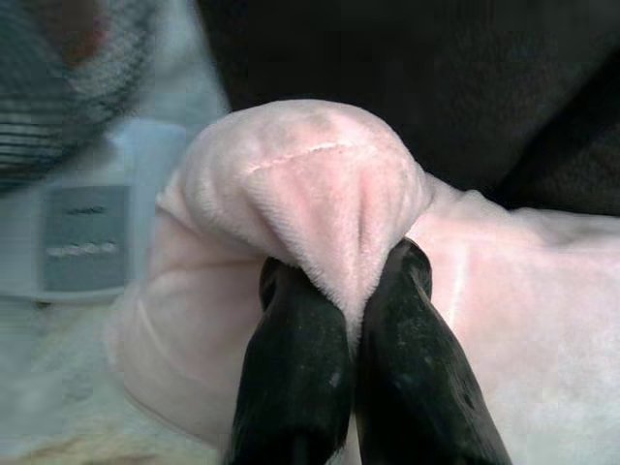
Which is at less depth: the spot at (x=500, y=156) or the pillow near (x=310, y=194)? the pillow near (x=310, y=194)
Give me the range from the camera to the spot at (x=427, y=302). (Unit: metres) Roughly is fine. 0.07 metres
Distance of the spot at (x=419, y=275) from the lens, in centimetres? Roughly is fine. 7 centimetres
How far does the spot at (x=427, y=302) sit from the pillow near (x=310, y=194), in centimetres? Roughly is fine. 3 centimetres
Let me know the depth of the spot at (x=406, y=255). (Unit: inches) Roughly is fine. 3 inches
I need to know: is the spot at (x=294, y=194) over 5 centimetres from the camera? yes
